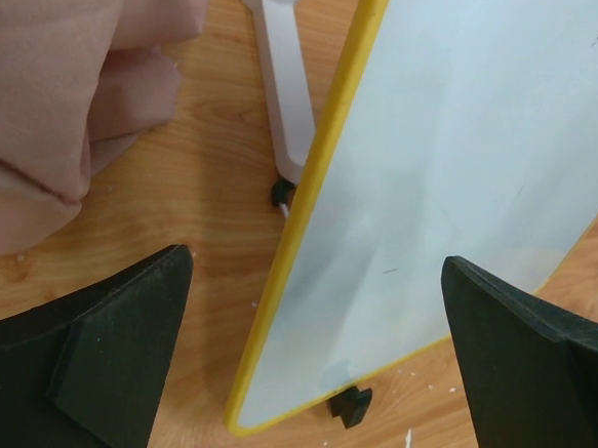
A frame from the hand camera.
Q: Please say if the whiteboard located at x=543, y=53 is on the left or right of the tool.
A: right
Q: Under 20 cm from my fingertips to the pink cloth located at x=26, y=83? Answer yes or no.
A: yes
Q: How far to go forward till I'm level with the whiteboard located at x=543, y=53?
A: 7.8 cm
